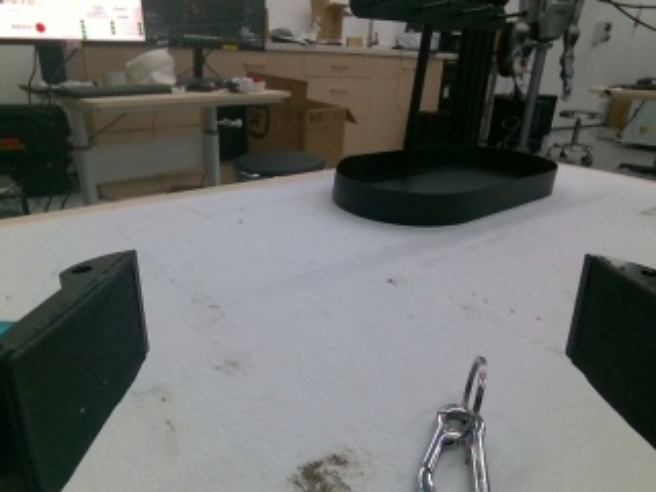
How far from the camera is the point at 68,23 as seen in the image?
1.430 metres

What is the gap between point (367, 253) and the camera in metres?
0.335

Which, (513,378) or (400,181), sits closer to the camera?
(513,378)

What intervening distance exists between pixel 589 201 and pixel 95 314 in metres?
0.529

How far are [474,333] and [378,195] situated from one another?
0.578 feet

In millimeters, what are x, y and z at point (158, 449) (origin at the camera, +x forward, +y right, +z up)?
(160, -62, -75)

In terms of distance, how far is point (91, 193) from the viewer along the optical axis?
1691 mm

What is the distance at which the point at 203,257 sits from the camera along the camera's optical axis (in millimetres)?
314

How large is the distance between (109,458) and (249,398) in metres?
0.056

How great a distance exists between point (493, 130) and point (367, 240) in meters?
3.947

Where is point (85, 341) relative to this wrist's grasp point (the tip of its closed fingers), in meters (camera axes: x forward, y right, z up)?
(-0.043, -0.045, -0.008)

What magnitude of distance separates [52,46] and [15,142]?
3.497ft

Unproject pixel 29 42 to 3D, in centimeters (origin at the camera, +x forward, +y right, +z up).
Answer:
(137.3, -95.2, 65.1)

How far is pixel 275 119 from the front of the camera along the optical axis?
2.451m

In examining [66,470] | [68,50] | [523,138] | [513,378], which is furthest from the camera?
[523,138]

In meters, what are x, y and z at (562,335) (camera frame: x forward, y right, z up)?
(0.245, 0.127, -0.048)

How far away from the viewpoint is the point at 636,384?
76mm

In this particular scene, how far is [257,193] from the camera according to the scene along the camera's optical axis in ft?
1.519

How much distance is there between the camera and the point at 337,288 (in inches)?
11.13

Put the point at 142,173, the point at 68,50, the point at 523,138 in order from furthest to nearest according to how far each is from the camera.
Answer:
the point at 523,138, the point at 142,173, the point at 68,50

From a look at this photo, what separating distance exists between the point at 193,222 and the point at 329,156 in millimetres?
2102

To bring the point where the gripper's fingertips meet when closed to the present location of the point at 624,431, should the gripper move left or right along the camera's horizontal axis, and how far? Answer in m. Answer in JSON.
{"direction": "right", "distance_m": 0.113}

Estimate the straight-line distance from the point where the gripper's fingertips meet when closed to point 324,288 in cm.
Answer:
16.9

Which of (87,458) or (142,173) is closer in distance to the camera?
(87,458)

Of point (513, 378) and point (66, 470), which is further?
point (513, 378)

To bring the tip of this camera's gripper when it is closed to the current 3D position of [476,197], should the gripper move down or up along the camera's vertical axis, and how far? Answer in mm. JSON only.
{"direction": "up", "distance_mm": 51}

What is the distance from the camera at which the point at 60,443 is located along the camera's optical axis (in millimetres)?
62
